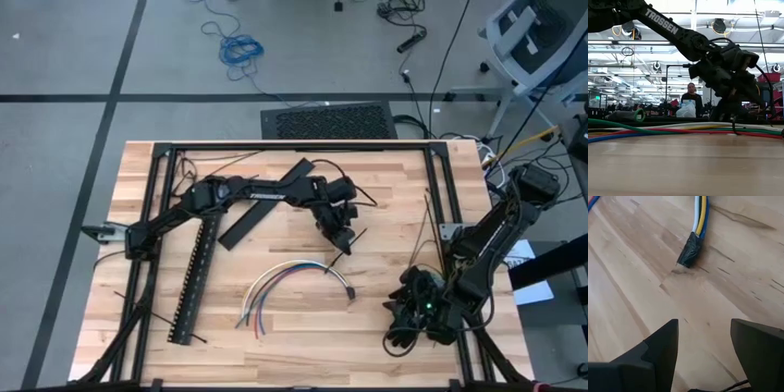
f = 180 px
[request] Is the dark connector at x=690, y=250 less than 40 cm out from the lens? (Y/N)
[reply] Y
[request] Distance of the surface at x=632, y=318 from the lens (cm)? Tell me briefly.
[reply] About 22.4 cm from the camera.
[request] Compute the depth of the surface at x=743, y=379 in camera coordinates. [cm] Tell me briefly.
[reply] Depth: 14.9 cm.
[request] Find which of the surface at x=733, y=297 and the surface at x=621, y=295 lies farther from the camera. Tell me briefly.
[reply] Looks like the surface at x=621, y=295.
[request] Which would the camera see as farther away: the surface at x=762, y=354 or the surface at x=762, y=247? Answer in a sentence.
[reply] The surface at x=762, y=247 is the more distant one.
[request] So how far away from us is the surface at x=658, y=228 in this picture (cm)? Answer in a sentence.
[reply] It's 23.4 cm away.
